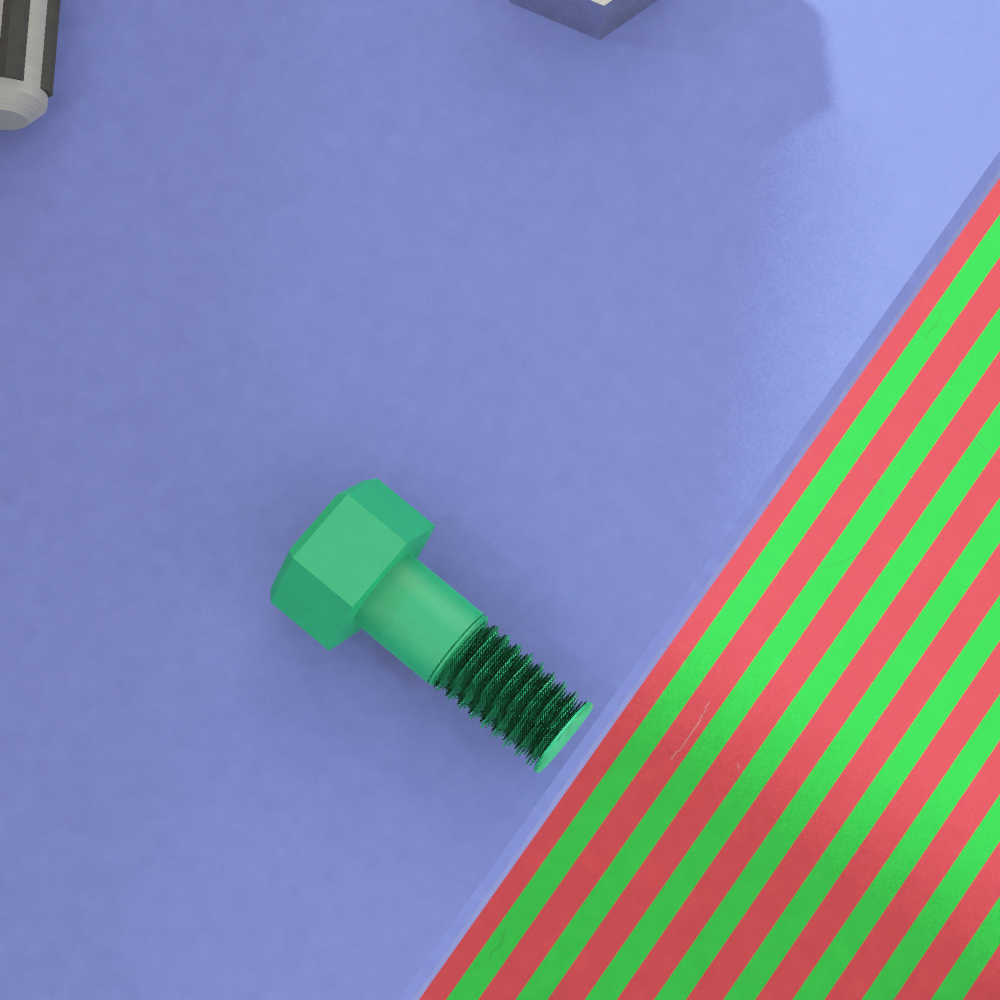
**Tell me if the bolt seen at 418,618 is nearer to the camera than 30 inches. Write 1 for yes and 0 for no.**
1

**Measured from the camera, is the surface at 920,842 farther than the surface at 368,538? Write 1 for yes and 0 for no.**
1

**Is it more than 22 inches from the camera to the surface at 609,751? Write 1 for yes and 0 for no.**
1

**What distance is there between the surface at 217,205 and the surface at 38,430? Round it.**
approx 2 inches

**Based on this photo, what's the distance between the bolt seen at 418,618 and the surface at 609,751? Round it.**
26 inches

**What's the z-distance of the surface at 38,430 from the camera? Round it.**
Its depth is about 19 inches.

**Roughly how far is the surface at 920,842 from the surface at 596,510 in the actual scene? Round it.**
Approximately 26 inches.

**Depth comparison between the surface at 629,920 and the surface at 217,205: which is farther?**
Farther: the surface at 629,920

